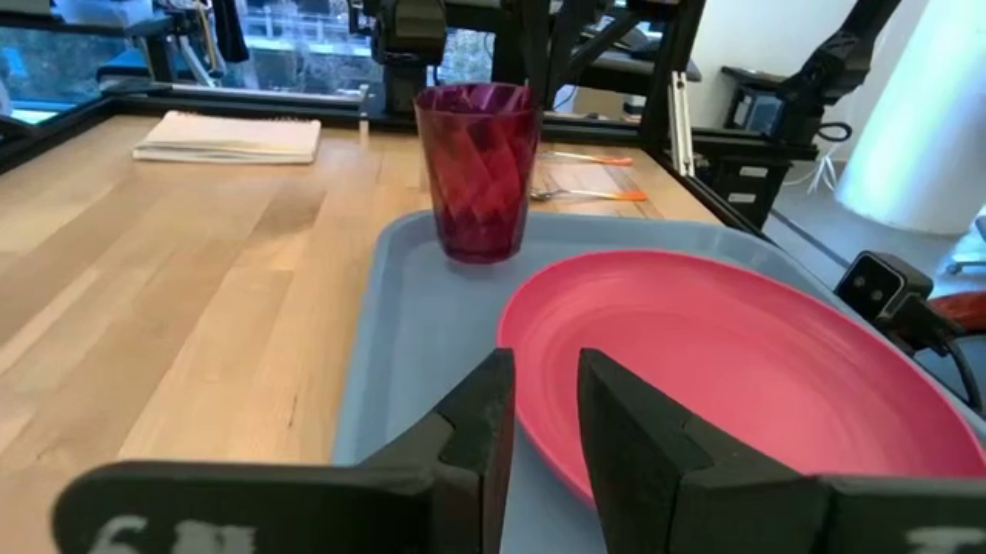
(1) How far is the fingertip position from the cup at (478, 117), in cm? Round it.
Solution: 23 cm away.
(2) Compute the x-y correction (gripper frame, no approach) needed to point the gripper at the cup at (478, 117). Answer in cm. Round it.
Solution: You'd move 2 cm left and 5 cm up.
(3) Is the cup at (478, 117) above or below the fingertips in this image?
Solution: In the image, the cup at (478, 117) is above the fingertips.
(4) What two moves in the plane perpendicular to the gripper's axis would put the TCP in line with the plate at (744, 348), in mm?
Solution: Go 158 mm right and 103 mm down.
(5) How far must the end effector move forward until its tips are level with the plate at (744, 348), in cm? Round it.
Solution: About 21 cm.
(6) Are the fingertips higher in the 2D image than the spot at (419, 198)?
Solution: No.
